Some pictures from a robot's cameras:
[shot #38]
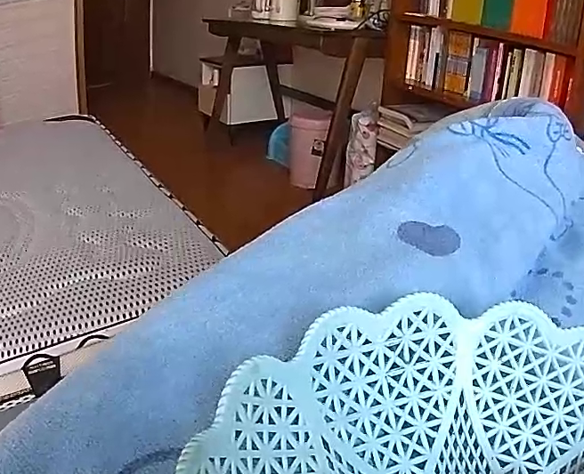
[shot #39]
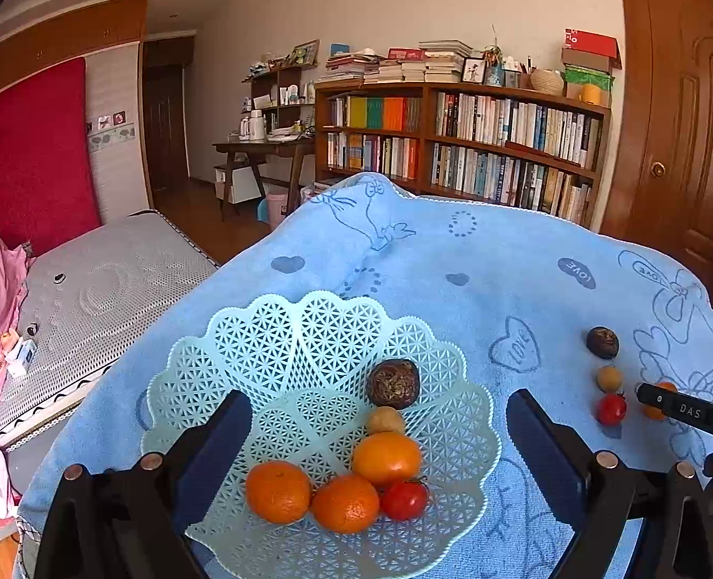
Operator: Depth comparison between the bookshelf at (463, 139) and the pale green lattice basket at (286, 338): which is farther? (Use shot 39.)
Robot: bookshelf
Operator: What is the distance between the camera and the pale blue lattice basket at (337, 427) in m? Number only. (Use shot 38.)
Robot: 0.187
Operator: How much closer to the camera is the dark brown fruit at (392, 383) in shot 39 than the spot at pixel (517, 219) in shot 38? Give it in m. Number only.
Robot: 0.097
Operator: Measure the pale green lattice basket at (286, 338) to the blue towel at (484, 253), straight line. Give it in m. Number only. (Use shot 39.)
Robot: 0.325
